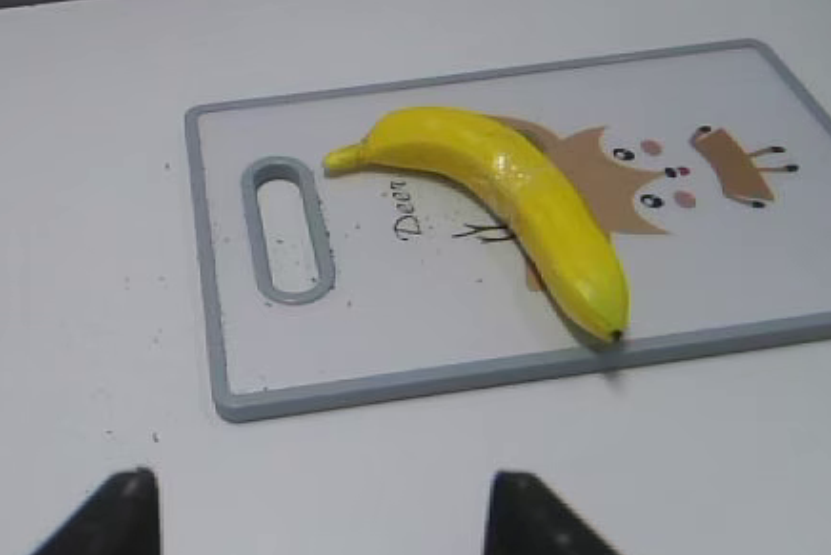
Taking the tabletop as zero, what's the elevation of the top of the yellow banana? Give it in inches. 1.5
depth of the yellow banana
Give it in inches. 17.1
